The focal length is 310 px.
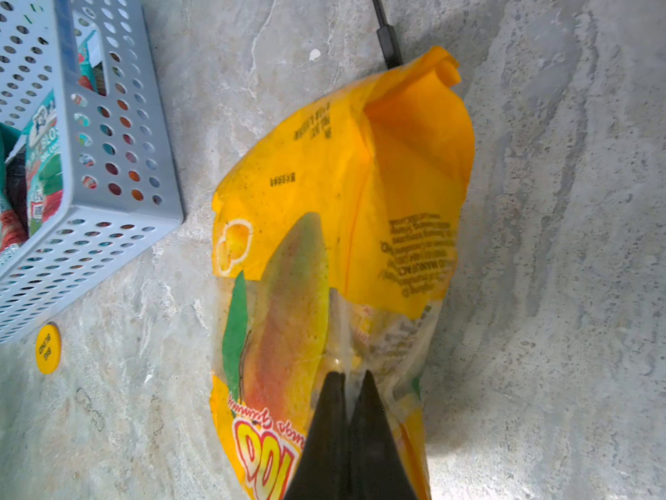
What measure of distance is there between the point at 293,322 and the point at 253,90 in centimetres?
19.5

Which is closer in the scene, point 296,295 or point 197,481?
point 296,295

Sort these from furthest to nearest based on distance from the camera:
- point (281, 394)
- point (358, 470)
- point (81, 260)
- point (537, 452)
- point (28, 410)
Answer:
point (28, 410), point (81, 260), point (537, 452), point (281, 394), point (358, 470)

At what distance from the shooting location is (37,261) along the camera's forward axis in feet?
0.764

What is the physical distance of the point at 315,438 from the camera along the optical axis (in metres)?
0.069

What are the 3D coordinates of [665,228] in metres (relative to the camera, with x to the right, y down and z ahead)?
(0.143, -0.008, 0.131)

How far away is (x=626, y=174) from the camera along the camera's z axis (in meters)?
0.139

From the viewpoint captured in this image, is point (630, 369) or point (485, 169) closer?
point (630, 369)

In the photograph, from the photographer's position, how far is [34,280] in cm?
25.9

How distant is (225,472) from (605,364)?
22.9 centimetres

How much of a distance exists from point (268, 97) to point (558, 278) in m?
0.217

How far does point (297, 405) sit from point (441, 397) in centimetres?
8.6

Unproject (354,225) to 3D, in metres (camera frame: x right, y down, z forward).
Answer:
(0.007, -0.007, 0.099)

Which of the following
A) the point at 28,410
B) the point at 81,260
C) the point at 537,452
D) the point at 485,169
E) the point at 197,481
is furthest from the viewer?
the point at 28,410

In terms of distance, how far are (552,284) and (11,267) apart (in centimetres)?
34.9

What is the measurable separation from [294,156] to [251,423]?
106 mm

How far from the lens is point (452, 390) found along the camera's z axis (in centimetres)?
15.8

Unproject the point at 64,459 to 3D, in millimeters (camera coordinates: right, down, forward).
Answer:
(-250, 181, 293)

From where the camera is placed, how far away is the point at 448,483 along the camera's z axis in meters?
0.153

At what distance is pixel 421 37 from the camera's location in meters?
0.188

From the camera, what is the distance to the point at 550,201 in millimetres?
150

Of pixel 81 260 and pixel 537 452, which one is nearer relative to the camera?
pixel 537 452

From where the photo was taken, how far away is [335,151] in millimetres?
113
